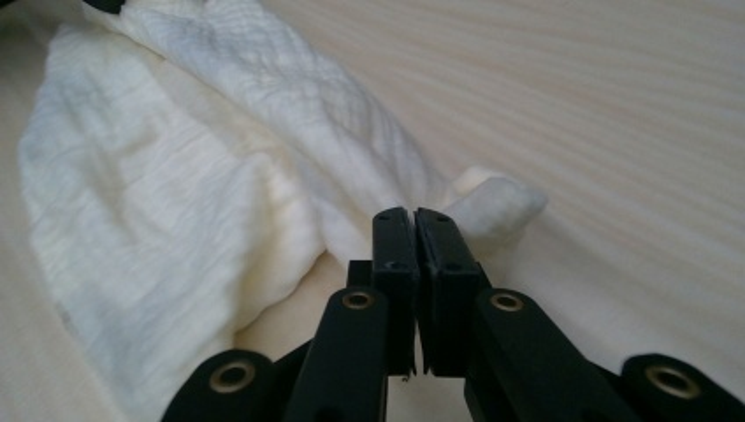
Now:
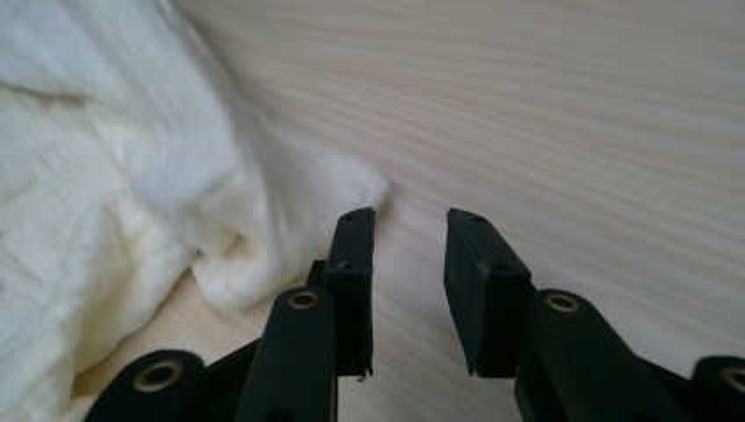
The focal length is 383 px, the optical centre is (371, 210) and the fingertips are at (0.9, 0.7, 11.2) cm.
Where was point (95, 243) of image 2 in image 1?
[249, 206]
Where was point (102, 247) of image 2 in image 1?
[255, 210]
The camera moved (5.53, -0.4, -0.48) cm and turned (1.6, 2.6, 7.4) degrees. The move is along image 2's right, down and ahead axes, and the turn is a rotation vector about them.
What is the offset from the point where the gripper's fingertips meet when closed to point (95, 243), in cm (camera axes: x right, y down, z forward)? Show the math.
Same point in image 1: (249, 206)
Lens distortion: small
With the camera's turn undone = (249, 206) rotated by (-1.6, -2.6, -7.4) degrees = (231, 234)
Parallax in x = 231 - 95 = 136 px
Pixels from centre = 231 - 371 = -140 px
Depth = (focal length · move right - pixels from centre · move ahead) / parallax = (383 · 5.53 - (-140) · (-0.48)) / 136 = (2117.99 - 67.2) / 136 = 2050.79 / 136 = 15.1 cm
Right of the camera = (x - centre x) · depth / focal length = (95 - 371) · 15.1 / 383 = -10.9 cm
Down from the camera = (y - centre y) · depth / focal length = (243 - 210) · 15.1 / 383 = 1.3 cm
Offset = (right, down, depth) - fingertips = (-10.9, 1.3, 15.1) - (0.9, 0.7, 11.2) = (-11.8, 0.6, 3.9) cm
Between the fingers? no
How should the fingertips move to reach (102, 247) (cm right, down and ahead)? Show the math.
Same point in image 1: (255, 210)
Lens distortion: small
With the camera's turn undone = (255, 210) rotated by (-1.6, -2.6, -7.4) degrees = (237, 237)
Parallax in x = 237 - 102 = 135 px
Pixels from centre = 237 - 371 = -134 px
Depth = (focal length · move right - pixels from centre · move ahead) / parallax = (383 · 5.53 - (-134) · (-0.48)) / 135 = (2117.99 - 64.32) / 135 = 2053.67 / 135 = 15.2 cm
Right of the camera ≈ -10.8 cm
Down from the camera ≈ 1.5 cm
Offset = (right, down, depth) - fingertips = (-10.8, 1.5, 15.2) - (0.9, 0.7, 11.2) = (-11.7, 0.8, 4.0) cm
Between the fingers? no
